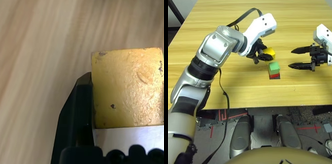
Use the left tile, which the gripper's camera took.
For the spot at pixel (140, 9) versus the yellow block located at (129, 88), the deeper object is the spot at pixel (140, 9).
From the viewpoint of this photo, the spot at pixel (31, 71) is 26.9 centimetres away.
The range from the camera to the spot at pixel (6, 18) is 29.1 centimetres.
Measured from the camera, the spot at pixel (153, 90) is 10.1 centimetres away.
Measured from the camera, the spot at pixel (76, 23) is 27.2 centimetres away.
